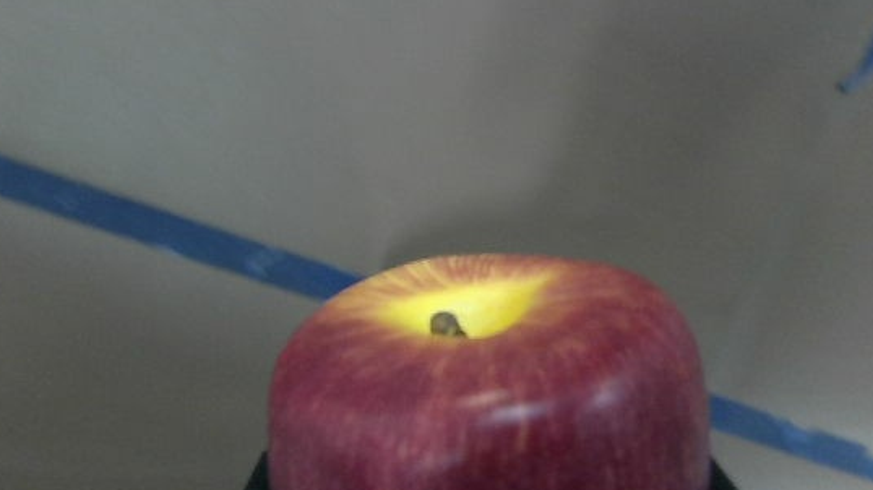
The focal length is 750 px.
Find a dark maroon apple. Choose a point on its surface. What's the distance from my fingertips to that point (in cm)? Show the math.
Where the fingertips would meet: pixel (479, 475), depth ≈ 16.0 cm
Dark maroon apple: pixel (490, 417), depth ≈ 13.6 cm
Ahead = object depth − fingertip depth = 13.6 − 16.0 = -2.4 cm
Right of the fingertips ≈ 0.0 cm
Down from the fingertips ≈ -1.9 cm
Distance = √(ahead² + right² + down²) = √((-2.4)² + 0.0² + (-1.9)²) = 3.1 cm
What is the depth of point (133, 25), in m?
0.180
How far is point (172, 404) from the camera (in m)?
0.194
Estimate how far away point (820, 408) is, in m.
0.223
